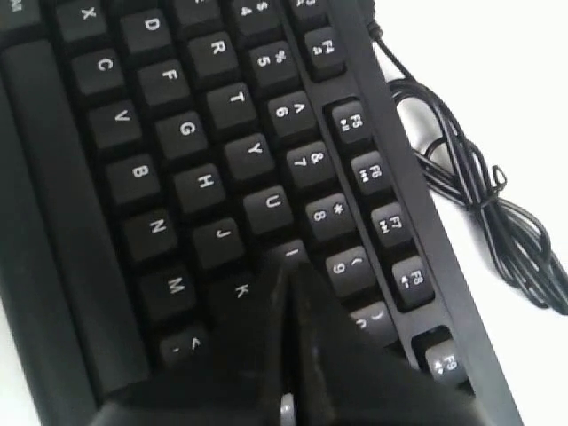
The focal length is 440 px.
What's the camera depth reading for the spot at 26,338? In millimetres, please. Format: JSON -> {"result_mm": 135}
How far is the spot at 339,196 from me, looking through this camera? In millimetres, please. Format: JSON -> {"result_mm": 149}
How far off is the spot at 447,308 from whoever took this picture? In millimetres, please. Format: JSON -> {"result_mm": 151}
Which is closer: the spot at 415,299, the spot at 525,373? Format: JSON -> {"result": "spot at 415,299"}
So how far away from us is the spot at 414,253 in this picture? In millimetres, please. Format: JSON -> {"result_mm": 151}
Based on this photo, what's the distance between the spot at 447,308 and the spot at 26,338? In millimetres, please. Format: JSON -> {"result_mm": 136}
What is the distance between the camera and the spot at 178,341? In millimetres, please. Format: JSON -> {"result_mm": 135}
